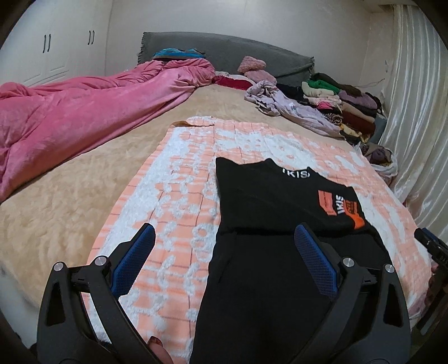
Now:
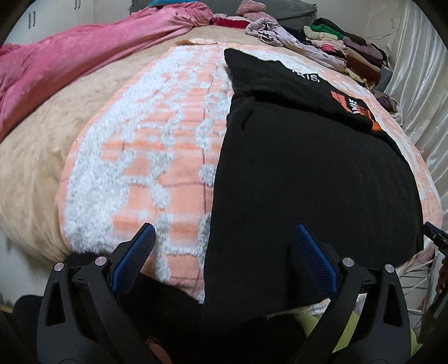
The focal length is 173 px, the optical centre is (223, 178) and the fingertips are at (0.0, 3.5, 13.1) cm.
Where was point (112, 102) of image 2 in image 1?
[113, 218]
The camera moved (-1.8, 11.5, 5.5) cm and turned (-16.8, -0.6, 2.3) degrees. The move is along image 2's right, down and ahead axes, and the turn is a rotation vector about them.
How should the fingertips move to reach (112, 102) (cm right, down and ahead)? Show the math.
Match in image 1: (113, 218)
Lens distortion: too large to triangulate
Depth ≈ 19.7 cm
Right of the camera ≈ -16.3 cm
Down from the camera ≈ -11.2 cm
Offset = (right, down, depth) - fingertips = (-16.3, -11.2, 19.7) - (0.0, 3.5, 13.1) = (-16.3, -14.7, 6.6) cm
Between the fingers? no
